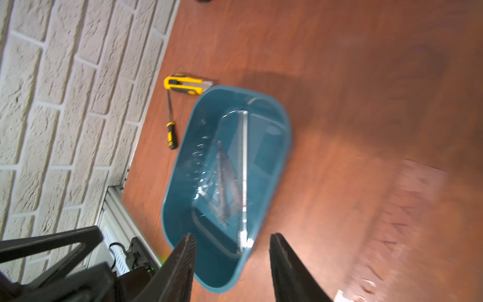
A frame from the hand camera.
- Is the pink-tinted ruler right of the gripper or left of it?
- Right
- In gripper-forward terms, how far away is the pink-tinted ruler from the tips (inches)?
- Approximately 2.4 inches
